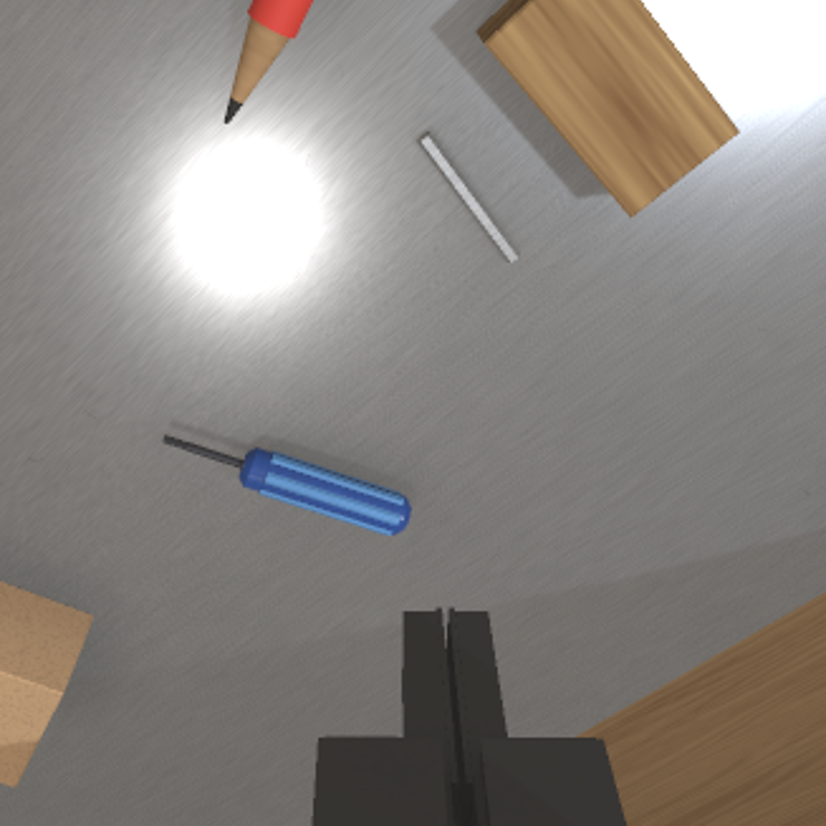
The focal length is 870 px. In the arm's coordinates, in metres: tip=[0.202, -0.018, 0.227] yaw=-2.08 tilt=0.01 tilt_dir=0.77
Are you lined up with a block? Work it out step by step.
Block: pixel (607, 74)
Spot straight below the gripper: (407, 208)
Offset right in the image ≈ 0.060 m
Offset up in the image ≈ 0.052 m
Image right, in the arm's axes = (cos(yaw), sin(yaw)) = (cos(-2.08), sin(-2.08)) = (-0.487, -0.873)
Image up, in the arm's axes = (-sin(yaw), cos(yaw)) = (0.873, -0.487)
Move = offset right × image right + offset up × image up = 0.060 × (-0.487, -0.873) + 0.052 × (0.873, -0.487) = (0.016, -0.078) m
Target = tip + move = (0.202, -0.018) + (0.016, -0.078) = (0.218, -0.096) m
Distance to move = √(0.016² + (-0.078)²) = 0.080 m
Lined up (within 0.02 m)? 0.080 ≥ 0.02, so no
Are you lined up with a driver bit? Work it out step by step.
Driver bit: pixel (468, 198)
Spot straight below the gripper: (407, 208)
Offset right in the image ≈ 0.022 m
Offset up in the image ≈ 0.005 m
Image right, in the arm's axes = (cos(yaw), sin(yaw)) = (cos(-2.08), sin(-2.08)) = (-0.487, -0.873)
Image up, in the arm's axes = (-sin(yaw), cos(yaw)) = (0.873, -0.487)
Move = offset right × image right + offset up × image up = 0.022 × (-0.487, -0.873) + 0.005 × (0.873, -0.487) = (-0.006, -0.022) m
Target = tip + move = (0.202, -0.018) + (-0.006, -0.022) = (0.196, -0.040) m
Distance to move = √((-0.006)² + (-0.022)²) = 0.023 m
Lined up (within 0.02 m)? 0.023 ≥ 0.02, so no
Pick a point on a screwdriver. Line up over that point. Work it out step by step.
Screwdriver: pixel (314, 488)
Spot straight below the gripper: (407, 208)
Offset right in the image ≈ -0.037 m
Offset up in the image ≈ -0.114 m
Image right, in the arm's axes = (cos(yaw), sin(yaw)) = (cos(-2.08), sin(-2.08)) = (-0.487, -0.873)
Image up, in the arm's axes = (-sin(yaw), cos(yaw)) = (0.873, -0.487)
Move = offset right × image right + offset up × image up = -0.037 × (-0.487, -0.873) + (-0.114) × (0.873, -0.487) = (-0.082, 0.088) m
Target = tip + move = (0.202, -0.018) + (-0.082, 0.088) = (0.120, 0.070) m
Distance to move = √((-0.082)² + 0.088²) = 0.120 m
Lined up already (within 0.02 m)? 0.120 ≥ 0.02, so no
